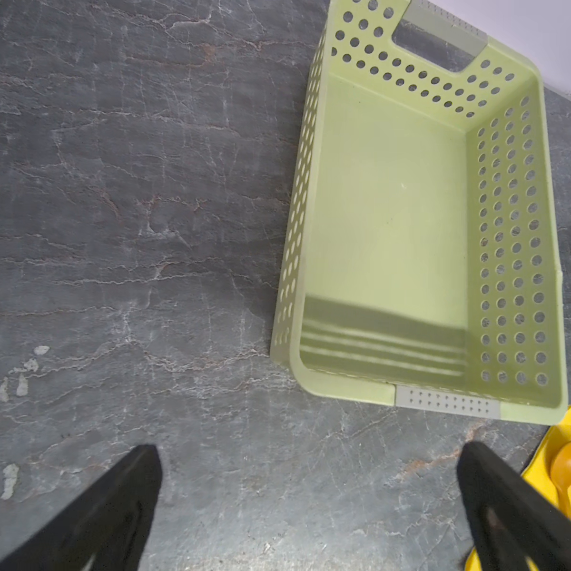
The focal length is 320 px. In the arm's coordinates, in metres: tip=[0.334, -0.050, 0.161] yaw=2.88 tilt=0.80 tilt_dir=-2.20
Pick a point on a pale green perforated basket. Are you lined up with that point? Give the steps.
Pale green perforated basket: at (419, 304)
Spot straight below the gripper: (228, 414)
Offset right in the image ≈ 0.170 m
Offset up in the image ≈ 0.084 m
Image right, in the arm's axes = (cos(yaw), sin(yaw)) = (cos(2.88), sin(2.88)) = (-0.966, 0.259)
Image up, in the arm's axes = (-sin(yaw), cos(yaw)) = (-0.259, -0.966)
Move = offset right × image right + offset up × image up = 0.170 × (-0.966, 0.259) + 0.084 × (-0.259, -0.966) = (-0.186, -0.037) m
New position = tip + move = (0.334, -0.050) + (-0.186, -0.037) = (0.148, -0.087) m
Length of the move = √((-0.186)² + (-0.037)²) = 0.190 m
Lined up (within 0.02 m)? 0.190 ≥ 0.02, so no
